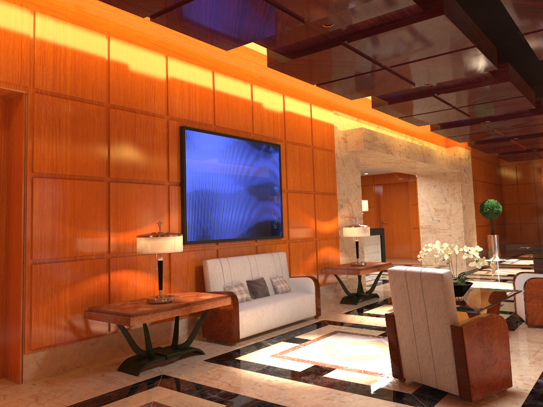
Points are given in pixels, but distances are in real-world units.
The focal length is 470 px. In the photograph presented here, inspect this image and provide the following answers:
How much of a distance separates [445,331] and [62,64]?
13.8ft

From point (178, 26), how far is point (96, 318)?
2.87m

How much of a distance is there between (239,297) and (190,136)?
2.07 meters

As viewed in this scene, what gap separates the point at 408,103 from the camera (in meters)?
7.81

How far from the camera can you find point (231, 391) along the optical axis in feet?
12.5

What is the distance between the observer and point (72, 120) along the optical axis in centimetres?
469

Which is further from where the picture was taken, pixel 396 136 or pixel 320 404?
pixel 396 136

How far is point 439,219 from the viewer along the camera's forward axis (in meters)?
14.2

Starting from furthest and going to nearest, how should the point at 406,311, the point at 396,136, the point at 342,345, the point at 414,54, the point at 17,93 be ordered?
1. the point at 396,136
2. the point at 414,54
3. the point at 342,345
4. the point at 17,93
5. the point at 406,311

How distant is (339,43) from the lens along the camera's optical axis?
17.0 ft

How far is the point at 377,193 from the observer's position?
56.2 ft

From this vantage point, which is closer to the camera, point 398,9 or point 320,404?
point 320,404

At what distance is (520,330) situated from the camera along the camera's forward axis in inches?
218

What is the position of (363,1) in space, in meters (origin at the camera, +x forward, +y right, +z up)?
(4.17, 0.82, 1.62)

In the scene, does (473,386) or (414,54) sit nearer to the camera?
(473,386)

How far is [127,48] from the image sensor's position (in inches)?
208

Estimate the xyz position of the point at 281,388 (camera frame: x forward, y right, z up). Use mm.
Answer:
(3829, 80, -1664)

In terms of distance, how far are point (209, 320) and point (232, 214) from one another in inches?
58.9

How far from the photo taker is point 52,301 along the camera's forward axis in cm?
439

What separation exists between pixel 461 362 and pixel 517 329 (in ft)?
9.08

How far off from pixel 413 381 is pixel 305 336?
1.88 m

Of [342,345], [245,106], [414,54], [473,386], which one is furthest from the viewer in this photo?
[245,106]

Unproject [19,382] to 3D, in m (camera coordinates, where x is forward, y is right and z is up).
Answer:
(4.15, -2.22, -1.75)
